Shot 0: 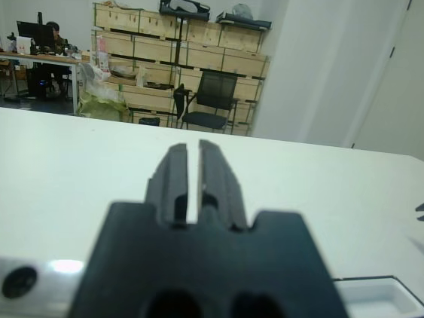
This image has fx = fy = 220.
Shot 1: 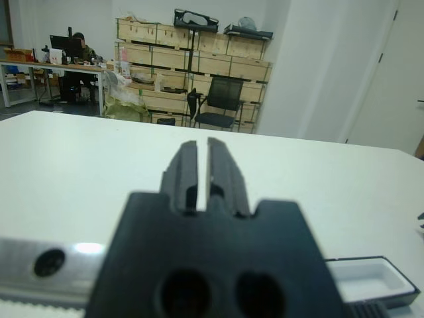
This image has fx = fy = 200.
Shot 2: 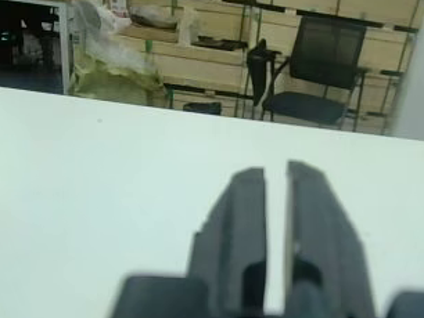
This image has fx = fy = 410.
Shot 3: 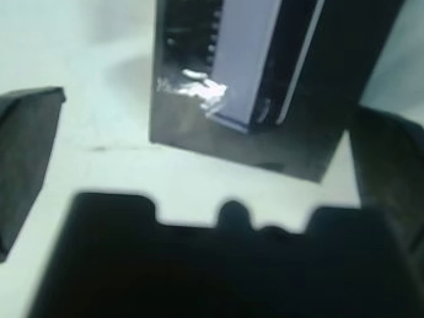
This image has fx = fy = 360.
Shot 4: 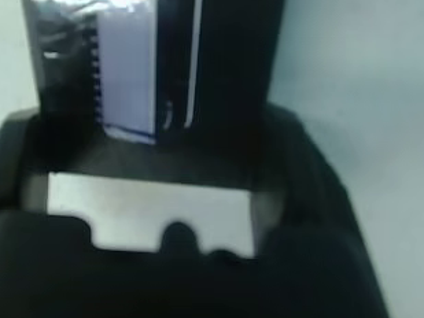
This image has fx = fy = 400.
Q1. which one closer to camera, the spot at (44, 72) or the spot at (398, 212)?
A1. the spot at (44, 72)

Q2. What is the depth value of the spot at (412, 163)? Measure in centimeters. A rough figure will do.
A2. 15 centimetres

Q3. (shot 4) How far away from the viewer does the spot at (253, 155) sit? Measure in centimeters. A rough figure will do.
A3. 11 centimetres

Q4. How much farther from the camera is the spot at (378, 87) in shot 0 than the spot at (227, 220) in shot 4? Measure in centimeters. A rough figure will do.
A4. 247 centimetres

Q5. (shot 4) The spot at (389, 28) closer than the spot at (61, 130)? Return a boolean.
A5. false

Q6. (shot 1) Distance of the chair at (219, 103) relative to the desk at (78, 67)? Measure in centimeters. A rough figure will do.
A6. 194 centimetres

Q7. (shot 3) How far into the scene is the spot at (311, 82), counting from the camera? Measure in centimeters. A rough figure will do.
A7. 10 centimetres

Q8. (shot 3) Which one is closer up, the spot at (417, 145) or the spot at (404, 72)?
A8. the spot at (417, 145)

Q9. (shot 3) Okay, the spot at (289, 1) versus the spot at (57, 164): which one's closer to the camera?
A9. the spot at (289, 1)

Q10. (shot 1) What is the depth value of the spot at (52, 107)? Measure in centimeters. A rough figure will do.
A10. 295 centimetres

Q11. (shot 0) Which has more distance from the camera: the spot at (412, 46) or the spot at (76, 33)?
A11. the spot at (76, 33)

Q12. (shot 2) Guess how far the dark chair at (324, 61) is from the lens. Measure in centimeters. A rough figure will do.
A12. 237 centimetres

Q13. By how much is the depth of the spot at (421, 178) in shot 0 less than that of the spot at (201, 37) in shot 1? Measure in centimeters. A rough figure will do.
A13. 199 centimetres

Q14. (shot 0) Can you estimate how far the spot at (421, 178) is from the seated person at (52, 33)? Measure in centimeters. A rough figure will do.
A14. 372 centimetres

